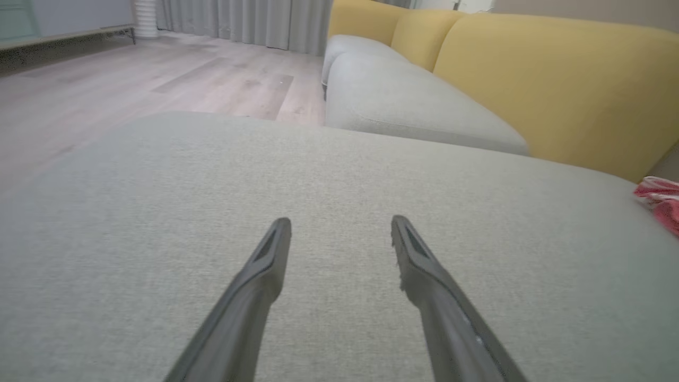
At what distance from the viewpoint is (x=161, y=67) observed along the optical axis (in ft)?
6.206

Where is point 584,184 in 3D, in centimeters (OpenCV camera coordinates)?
(42.2, -3.0, 42.8)

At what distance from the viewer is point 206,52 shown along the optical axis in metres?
2.547

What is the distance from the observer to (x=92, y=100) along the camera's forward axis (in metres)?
1.263

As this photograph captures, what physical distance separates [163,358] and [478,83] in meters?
1.340

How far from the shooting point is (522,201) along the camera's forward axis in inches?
13.06

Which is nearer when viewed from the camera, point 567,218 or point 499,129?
point 567,218

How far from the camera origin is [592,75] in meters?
0.632

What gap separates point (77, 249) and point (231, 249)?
0.114m

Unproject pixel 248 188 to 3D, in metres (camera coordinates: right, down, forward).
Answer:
(-0.095, -0.015, 0.271)

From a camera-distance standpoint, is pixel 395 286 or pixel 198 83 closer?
pixel 395 286

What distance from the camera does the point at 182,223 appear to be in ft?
0.724

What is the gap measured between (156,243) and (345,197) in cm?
17.5

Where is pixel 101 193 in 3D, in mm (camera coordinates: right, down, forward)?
(-228, -8, 239)

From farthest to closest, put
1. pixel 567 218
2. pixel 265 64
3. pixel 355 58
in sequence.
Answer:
1. pixel 265 64
2. pixel 355 58
3. pixel 567 218

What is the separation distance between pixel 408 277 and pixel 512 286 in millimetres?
196

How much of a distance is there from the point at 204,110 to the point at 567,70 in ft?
5.036

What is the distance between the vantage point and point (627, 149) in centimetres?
65.2

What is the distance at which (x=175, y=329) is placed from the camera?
159 mm

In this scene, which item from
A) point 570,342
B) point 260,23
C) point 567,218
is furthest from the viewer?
point 260,23

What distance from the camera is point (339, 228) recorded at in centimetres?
24.2

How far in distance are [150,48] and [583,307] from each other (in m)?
3.289

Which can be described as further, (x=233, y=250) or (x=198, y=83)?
(x=198, y=83)
